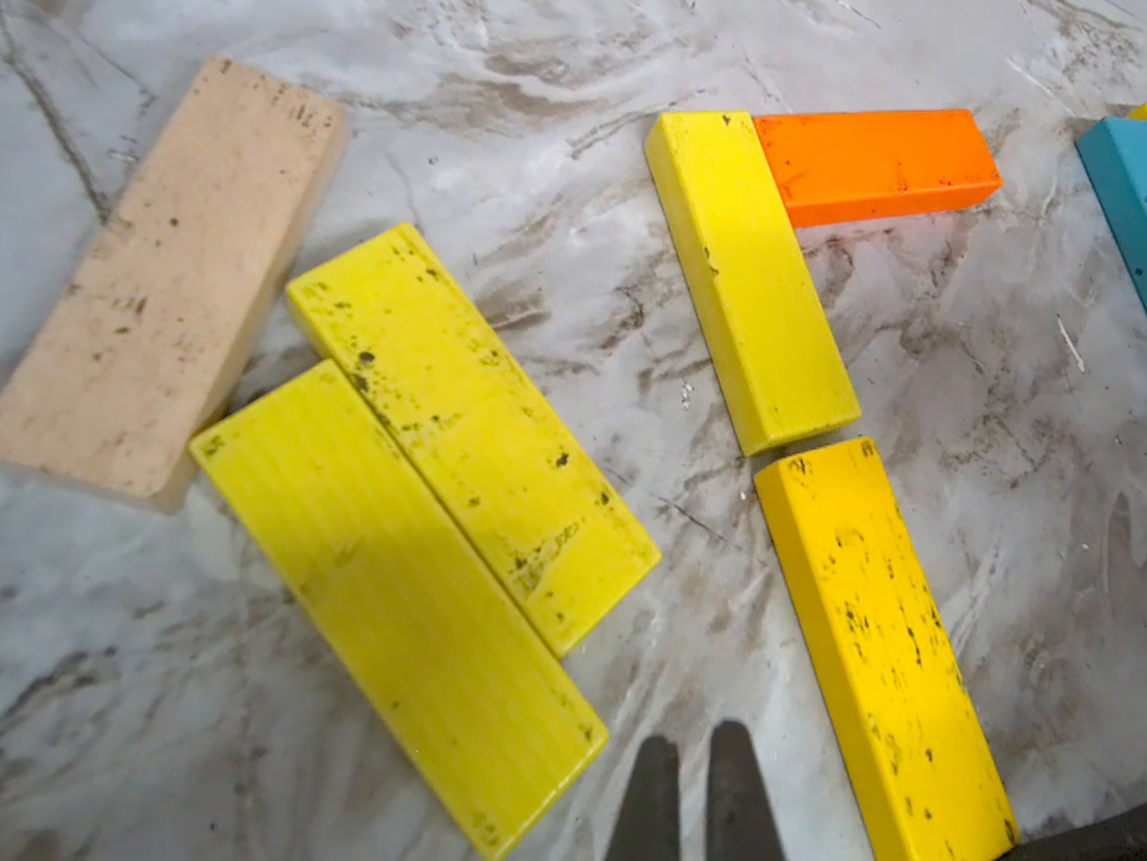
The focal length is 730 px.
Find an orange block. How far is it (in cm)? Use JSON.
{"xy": [856, 164], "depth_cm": 21.8}
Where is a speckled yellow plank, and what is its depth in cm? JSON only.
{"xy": [452, 666], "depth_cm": 13.5}
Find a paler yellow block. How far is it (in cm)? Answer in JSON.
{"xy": [784, 376], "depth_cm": 18.0}
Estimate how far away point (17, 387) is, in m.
0.123
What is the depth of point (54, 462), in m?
0.121
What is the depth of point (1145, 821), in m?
0.142
